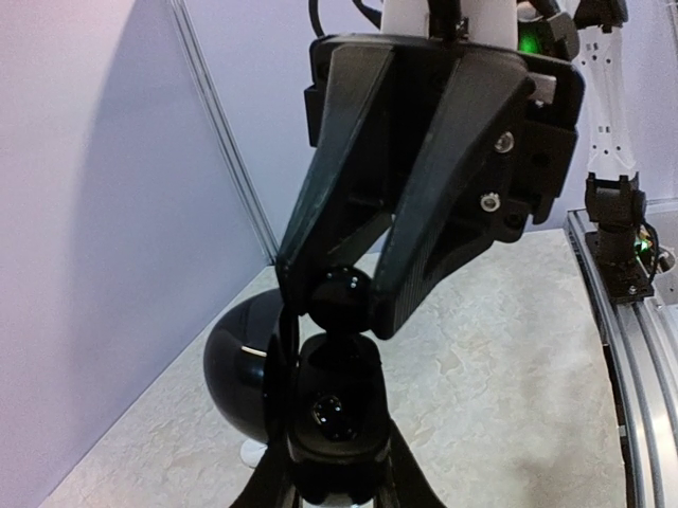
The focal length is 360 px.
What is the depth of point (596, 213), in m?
0.40
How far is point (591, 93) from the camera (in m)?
0.34
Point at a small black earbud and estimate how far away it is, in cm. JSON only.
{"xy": [339, 302], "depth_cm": 7.1}
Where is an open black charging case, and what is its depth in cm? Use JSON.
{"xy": [331, 406], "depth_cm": 6.9}
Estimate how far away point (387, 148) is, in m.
0.11
